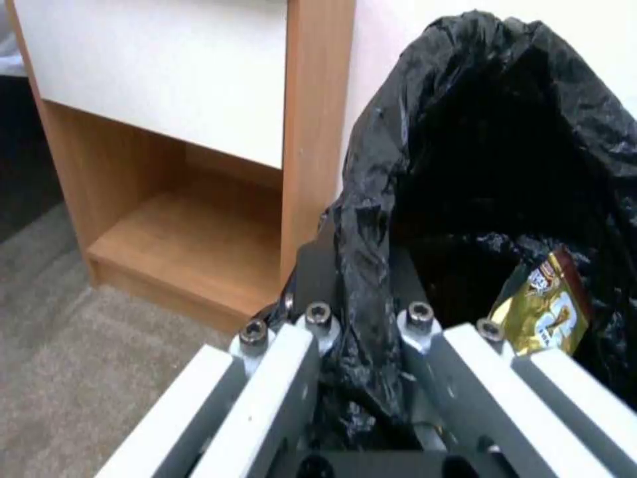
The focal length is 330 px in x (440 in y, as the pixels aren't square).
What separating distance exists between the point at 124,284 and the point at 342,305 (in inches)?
24.52

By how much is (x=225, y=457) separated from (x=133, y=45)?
41.5 centimetres

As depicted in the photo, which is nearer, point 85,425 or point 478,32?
point 478,32

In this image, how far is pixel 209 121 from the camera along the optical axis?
1.260ft

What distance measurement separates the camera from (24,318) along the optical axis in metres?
0.55

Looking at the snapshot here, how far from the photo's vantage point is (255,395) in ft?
0.24

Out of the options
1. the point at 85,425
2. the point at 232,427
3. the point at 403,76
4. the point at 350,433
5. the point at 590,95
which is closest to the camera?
the point at 232,427

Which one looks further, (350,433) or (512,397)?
(350,433)

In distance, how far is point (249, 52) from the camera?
0.33m

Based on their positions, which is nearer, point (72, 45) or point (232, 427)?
point (232, 427)

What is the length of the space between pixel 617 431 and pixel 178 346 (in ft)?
1.89

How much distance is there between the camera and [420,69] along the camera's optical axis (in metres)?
0.12

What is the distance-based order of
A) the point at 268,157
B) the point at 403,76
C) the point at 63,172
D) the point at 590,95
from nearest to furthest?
the point at 403,76 → the point at 590,95 → the point at 268,157 → the point at 63,172

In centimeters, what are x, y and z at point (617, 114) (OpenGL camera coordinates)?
(14.5, 4.5, -15.5)

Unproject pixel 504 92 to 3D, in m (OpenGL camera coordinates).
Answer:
(0.090, 0.053, -0.155)

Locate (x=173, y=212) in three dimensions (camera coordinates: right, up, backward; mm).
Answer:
(-301, 41, -669)

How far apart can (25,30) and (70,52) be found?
0.06 meters

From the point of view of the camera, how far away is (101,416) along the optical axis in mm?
456

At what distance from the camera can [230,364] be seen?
0.277 feet

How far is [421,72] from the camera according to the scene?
0.12 m

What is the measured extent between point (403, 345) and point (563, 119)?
0.431 feet

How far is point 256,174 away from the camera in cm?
78.2

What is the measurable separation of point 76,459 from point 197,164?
52.5cm
